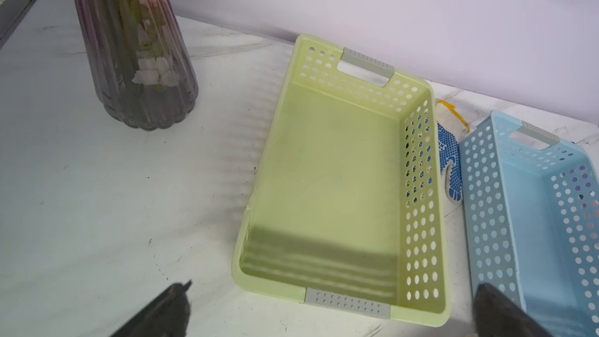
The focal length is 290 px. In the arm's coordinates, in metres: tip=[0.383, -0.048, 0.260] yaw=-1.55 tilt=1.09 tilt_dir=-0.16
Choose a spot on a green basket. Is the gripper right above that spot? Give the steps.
Green basket: pixel (342, 238)
Going straight down, the gripper lands at: (257, 328)
Error right in the picture ≈ 0.090 m
Error up in the picture ≈ 0.089 m
Picture right, in the arm's axes = (cos(yaw), sin(yaw)) = (cos(-1.55), sin(-1.55)) = (0.021, -1.000)
Picture up, in the arm's axes = (-sin(yaw), cos(yaw)) = (1.000, 0.021)
Move = error right × picture right + error up × picture up = 0.090 × (0.021, -1.000) + 0.089 × (1.000, 0.021) = (0.091, -0.088) m
Goal = tip + move = (0.383, -0.048) + (0.091, -0.088) = (0.474, -0.136) m
Length of the move = √(0.091² + (-0.088)²) = 0.127 m
Lined up (within 0.02 m)? 0.127 ≥ 0.02, so no
